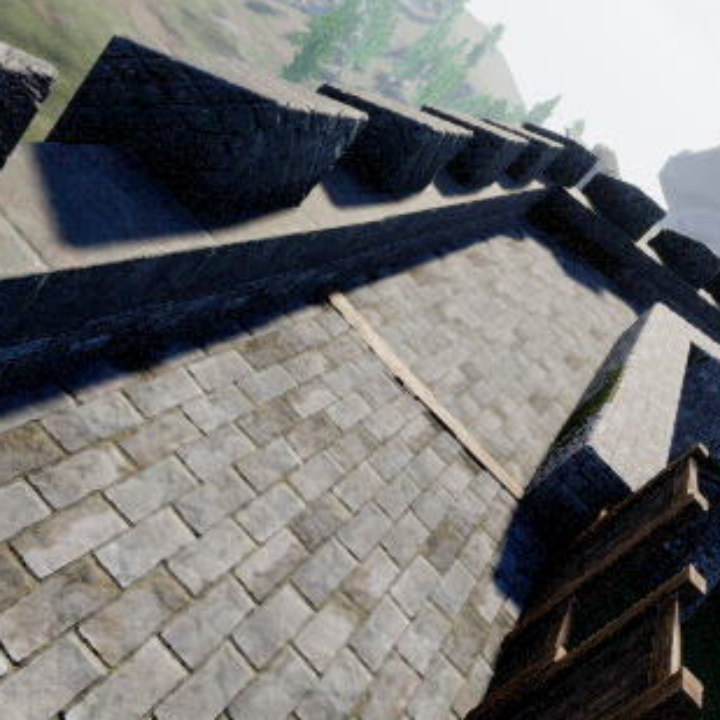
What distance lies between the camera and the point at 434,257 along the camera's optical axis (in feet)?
35.4

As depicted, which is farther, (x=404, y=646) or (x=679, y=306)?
(x=679, y=306)

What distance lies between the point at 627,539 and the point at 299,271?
12.0 ft

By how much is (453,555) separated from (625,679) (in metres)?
2.58

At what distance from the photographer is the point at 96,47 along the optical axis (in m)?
74.2

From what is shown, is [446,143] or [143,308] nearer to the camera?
[143,308]

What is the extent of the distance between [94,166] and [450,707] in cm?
420

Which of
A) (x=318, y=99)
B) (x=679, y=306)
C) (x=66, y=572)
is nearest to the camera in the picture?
(x=66, y=572)

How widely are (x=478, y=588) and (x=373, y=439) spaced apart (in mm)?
1564

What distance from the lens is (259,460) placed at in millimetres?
5684

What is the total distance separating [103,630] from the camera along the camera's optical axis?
417 cm

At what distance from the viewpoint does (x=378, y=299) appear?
8.67 m

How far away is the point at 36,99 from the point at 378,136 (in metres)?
4.73

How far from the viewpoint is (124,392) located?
5.36 m

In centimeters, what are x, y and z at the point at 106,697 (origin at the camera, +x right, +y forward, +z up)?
(-116, 394, -159)

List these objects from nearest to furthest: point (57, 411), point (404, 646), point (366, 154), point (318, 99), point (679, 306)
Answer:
point (57, 411)
point (404, 646)
point (318, 99)
point (366, 154)
point (679, 306)

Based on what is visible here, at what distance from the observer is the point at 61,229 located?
431 centimetres

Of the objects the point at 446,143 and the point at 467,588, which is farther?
the point at 446,143

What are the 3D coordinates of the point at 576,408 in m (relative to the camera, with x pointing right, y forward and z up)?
(3.04, 10.09, -0.67)

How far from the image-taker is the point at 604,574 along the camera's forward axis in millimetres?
5358

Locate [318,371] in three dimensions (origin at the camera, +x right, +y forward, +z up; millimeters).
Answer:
(-329, 6917, -85)

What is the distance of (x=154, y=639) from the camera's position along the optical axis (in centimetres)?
429

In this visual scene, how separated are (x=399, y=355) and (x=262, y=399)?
2.29 m
